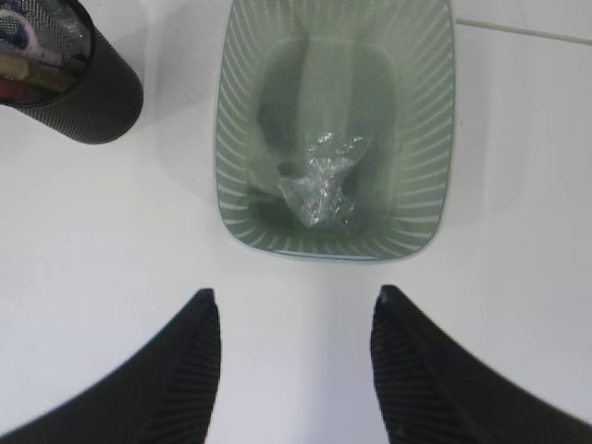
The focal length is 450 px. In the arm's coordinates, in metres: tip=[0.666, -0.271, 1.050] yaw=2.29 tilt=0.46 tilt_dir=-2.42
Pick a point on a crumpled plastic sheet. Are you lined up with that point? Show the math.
Crumpled plastic sheet: pixel (322, 179)
Where the gripper would land: (288, 254)
Gap right in the image ~ 0.027 m
Gap up in the image ~ 0.054 m
Image right, in the arm's axes = (cos(yaw), sin(yaw)) = (cos(2.29), sin(2.29)) = (-0.659, 0.752)
Image up, in the arm's axes = (-sin(yaw), cos(yaw)) = (-0.752, -0.659)
Move = gap right * image right + gap up * image up = 0.027 * (-0.659, 0.752) + 0.054 * (-0.752, -0.659) = (-0.058, -0.015) m
Goal = tip + move = (0.666, -0.271) + (-0.058, -0.015) = (0.608, -0.286) m
Distance to move = sqrt((-0.058)**2 + (-0.015)**2) = 0.060 m
Lined up (within 0.02 m)? 0.060 >= 0.02, so no
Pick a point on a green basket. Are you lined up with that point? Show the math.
Green basket: pixel (241, 148)
Where the gripper would land: (288, 254)
Gap right in the image ~ -0.036 m
Gap up in the image ~ 0.081 m
Image right, in the arm's axes = (cos(yaw), sin(yaw)) = (cos(2.29), sin(2.29)) = (-0.659, 0.752)
Image up, in the arm's axes = (-sin(yaw), cos(yaw)) = (-0.752, -0.659)
Move = gap right * image right + gap up * image up = -0.036 * (-0.659, 0.752) + 0.081 * (-0.752, -0.659) = (-0.037, -0.080) m
Goal = tip + move = (0.666, -0.271) + (-0.037, -0.080) = (0.629, -0.351) m
Distance to move = sqrt((-0.037)**2 + (-0.080)**2) = 0.088 m
Lined up (within 0.02 m)? 0.088 >= 0.02, so no
